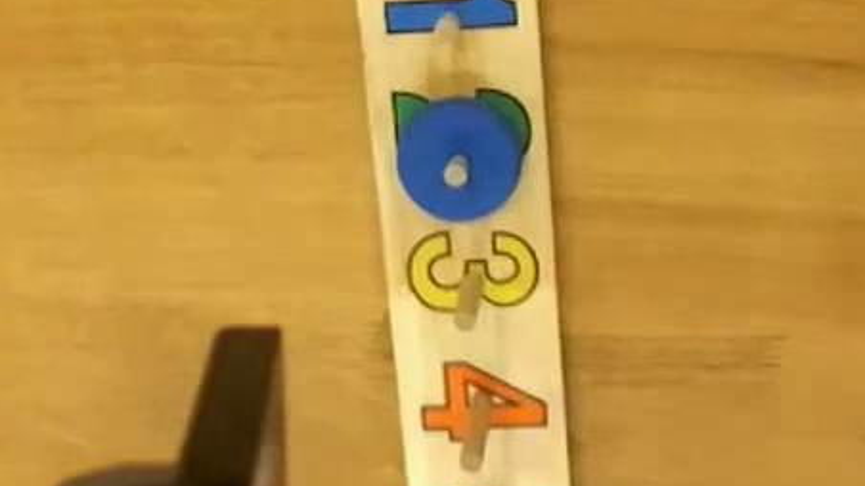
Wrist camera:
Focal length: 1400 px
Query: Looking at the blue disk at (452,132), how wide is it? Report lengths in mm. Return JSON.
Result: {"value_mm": 38}
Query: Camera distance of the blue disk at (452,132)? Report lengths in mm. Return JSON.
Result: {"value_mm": 426}
